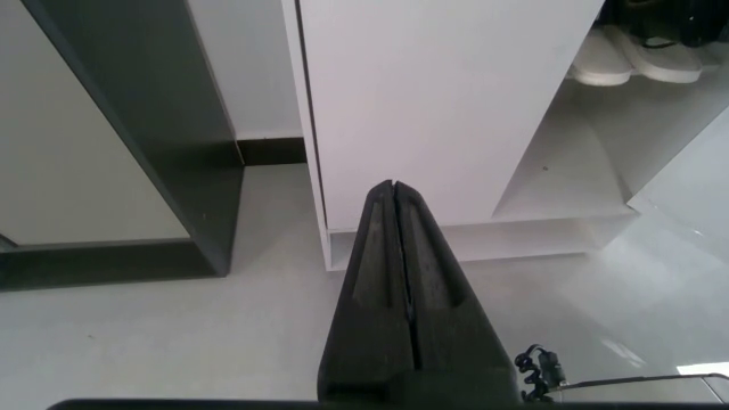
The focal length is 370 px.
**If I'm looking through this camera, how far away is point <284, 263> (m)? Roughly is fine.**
0.58m

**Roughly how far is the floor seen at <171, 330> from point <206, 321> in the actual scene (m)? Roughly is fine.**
0.05m

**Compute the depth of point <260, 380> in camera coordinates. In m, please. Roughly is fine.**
0.49m

